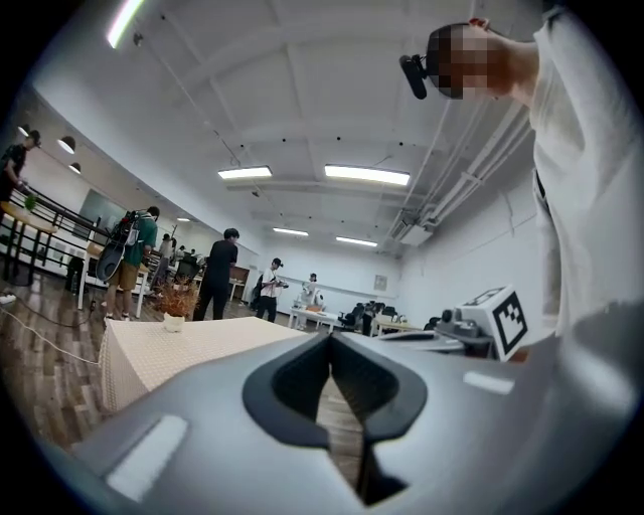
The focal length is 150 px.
Find the depth of the point at (337,137). Give it in m.
It's about 2.23 meters away.
Are the camera and the point at (361,249) separated by more than 10 meters? Return a boolean.
false
What depth does the camera see the point at (302,273) at (m)?
Maybe 5.49 meters.
Taking depth into account, what's the distance between the point at (212,225) and the point at (373,253) (m)?
The distance is about 5.41 meters.
Is the point at (212,225) farther from the camera than the point at (373,253), or is it the other way around?
Looks like the point at (373,253).
